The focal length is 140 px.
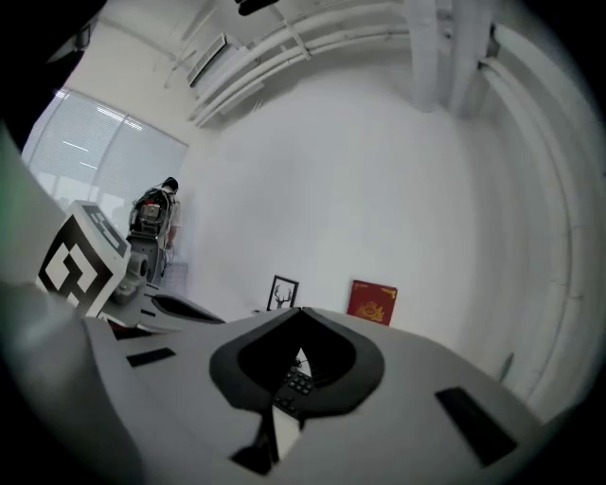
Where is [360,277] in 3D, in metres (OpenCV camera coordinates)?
(0.237, 0.156, 0.565)

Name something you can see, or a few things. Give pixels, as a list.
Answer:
- keyboard (294, 384)

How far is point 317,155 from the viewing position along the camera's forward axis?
30.47 inches

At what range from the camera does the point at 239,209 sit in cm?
103.9

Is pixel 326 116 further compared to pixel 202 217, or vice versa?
pixel 202 217

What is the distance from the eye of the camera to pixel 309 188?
76.3 centimetres

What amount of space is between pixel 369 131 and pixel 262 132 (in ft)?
3.204

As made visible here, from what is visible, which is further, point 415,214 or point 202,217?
point 202,217

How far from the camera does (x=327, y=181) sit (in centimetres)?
71.6

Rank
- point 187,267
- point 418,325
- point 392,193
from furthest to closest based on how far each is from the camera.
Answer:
point 187,267
point 392,193
point 418,325

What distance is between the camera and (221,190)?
4.112 ft

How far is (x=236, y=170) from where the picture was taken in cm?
118.6

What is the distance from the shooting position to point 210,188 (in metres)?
1.401

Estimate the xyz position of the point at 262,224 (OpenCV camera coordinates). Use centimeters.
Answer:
(-26.0, -10.0, 88.4)

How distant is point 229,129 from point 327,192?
6.429ft

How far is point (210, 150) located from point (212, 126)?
0.546 m

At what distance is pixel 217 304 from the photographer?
0.988 metres

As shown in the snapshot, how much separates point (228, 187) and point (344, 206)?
1087 millimetres
